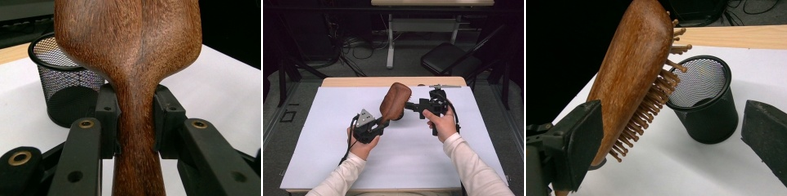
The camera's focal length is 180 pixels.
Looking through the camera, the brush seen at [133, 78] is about 8.3 centimetres away.
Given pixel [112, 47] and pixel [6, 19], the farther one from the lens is pixel [6, 19].
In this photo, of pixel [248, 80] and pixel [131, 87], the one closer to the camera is pixel [131, 87].
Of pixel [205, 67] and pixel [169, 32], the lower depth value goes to pixel [169, 32].
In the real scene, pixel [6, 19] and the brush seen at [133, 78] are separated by 170.8 centimetres, point to point.
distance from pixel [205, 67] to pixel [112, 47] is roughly 36.9 centimetres
